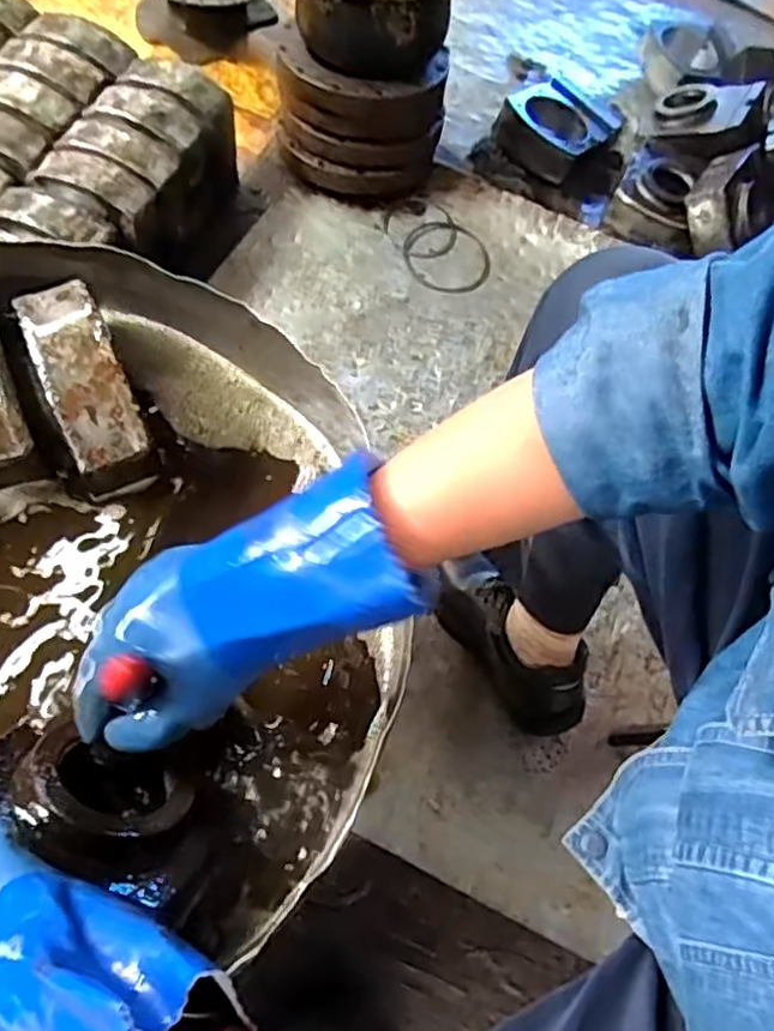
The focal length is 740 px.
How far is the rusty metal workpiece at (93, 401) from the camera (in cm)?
57.9
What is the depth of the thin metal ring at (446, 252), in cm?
118.2
